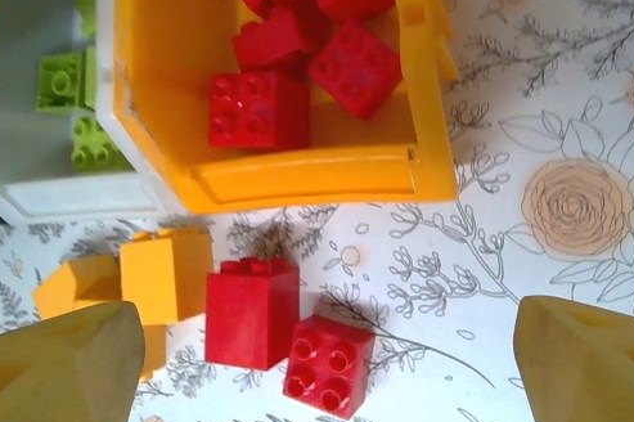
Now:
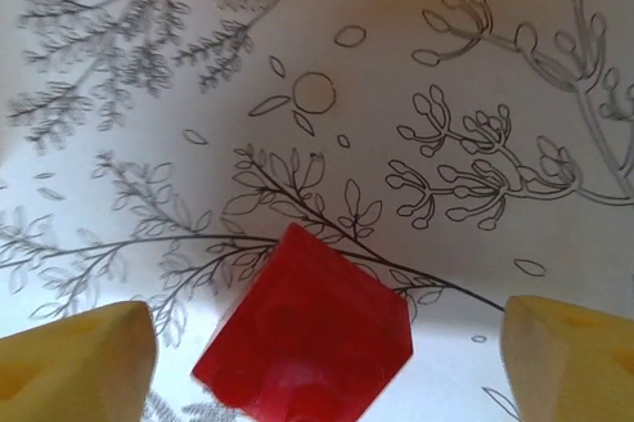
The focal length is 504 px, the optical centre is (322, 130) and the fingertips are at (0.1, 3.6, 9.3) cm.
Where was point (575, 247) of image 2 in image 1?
[485, 321]
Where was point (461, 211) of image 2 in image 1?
[425, 307]
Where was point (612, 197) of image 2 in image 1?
[497, 292]
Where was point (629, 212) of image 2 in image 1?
[508, 300]
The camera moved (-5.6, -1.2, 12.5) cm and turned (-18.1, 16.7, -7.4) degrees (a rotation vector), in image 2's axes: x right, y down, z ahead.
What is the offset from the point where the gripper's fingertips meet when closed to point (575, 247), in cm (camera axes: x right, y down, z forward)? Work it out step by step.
Same point in image 1: (485, 321)
Lens distortion: small
Without the rotation = (485, 321) rotated by (18.1, -16.7, 7.4) degrees = (313, 157)
Parallax in x = 313 - 575 = -262 px
Pixels from centre = 313 - 322 = -9 px
Depth = (focal length · move right - pixels from centre · move ahead) / parallax = (504 · (-5.6) - (-9) · 12.5) / (-262) = (-2822.4 - (-112.5)) / (-262) = -2709.9 / (-262) = 10.3 cm
Right of the camera = (x - centre x) · depth / focal length = (575 - 322) · 10.3 / 504 = 5.2 cm
Down from the camera = (y - centre y) · depth / focal length = (247 - 130) · 10.3 / 504 = 2.4 cm
Offset = (right, down, depth) - fingertips = (5.2, 2.4, 10.3) - (0.1, 3.6, 9.3) = (5.1, -1.2, 1.0) cm
Is that point where the fingertips would close? no
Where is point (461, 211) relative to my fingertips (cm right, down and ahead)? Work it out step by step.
Same point in image 1: (425, 307)
Lens distortion: small
Without the rotation = (425, 307) rotated by (18.1, -16.7, 7.4) degrees = (262, 141)
Parallax in x = 262 - 461 = -199 px
Pixels from centre = 262 - 322 = -60 px
Depth = (focal length · move right - pixels from centre · move ahead) / parallax = (504 · (-5.6) - (-60) · 12.5) / (-199) = (-2822.4 - (-750)) / (-199) = -2072.4 / (-199) = 10.4 cm
Right of the camera = (x - centre x) · depth / focal length = (461 - 322) · 10.4 / 504 = 2.9 cm
Down from the camera = (y - centre y) · depth / focal length = (211 - 130) · 10.4 / 504 = 1.7 cm
Offset = (right, down, depth) - fingertips = (2.9, 1.7, 10.4) - (0.1, 3.6, 9.3) = (2.8, -1.9, 1.1) cm
Is that point where the fingertips would close? no
